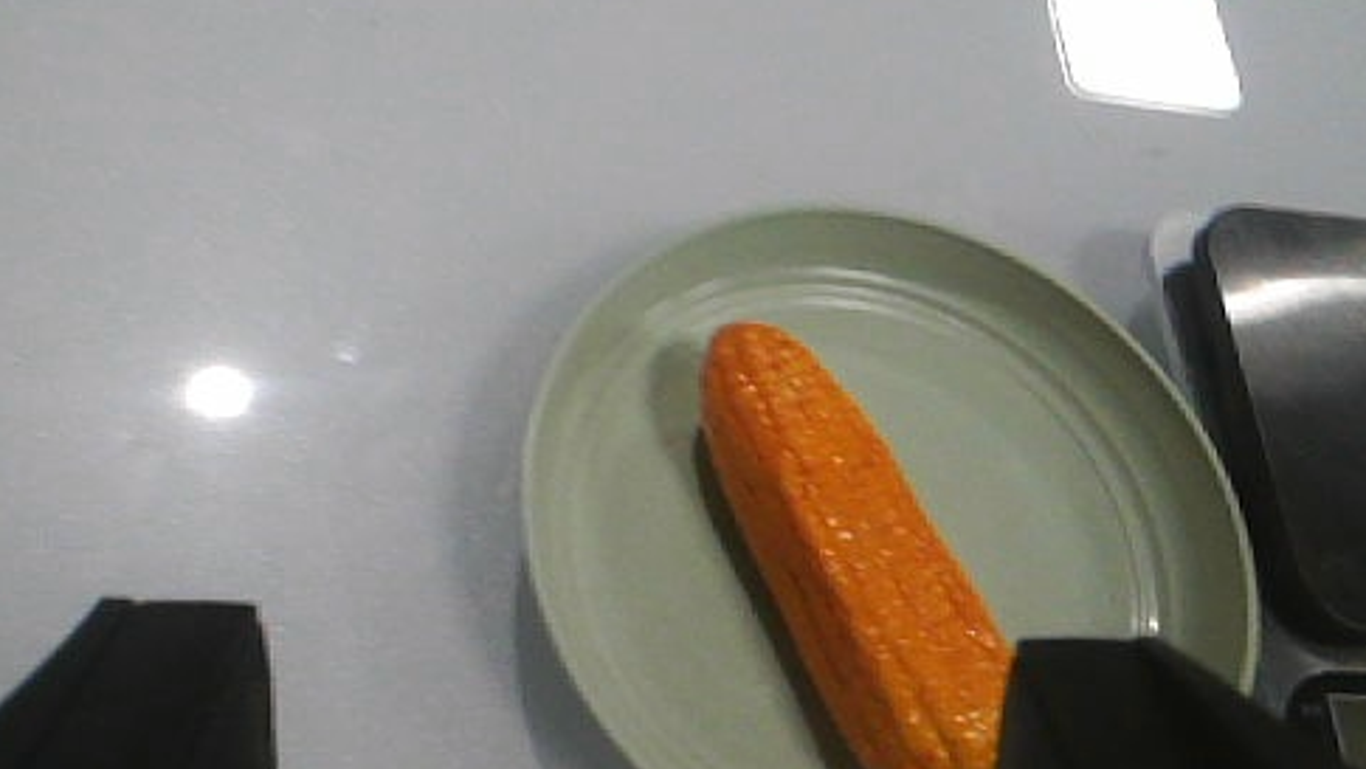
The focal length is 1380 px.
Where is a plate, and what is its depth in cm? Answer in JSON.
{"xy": [1060, 466], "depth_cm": 39.9}
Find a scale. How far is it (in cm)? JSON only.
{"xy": [1361, 359], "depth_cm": 40.5}
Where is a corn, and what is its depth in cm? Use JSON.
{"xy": [905, 649], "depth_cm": 31.8}
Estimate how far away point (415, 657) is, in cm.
33.6
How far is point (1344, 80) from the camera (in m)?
0.529
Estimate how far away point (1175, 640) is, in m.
0.371
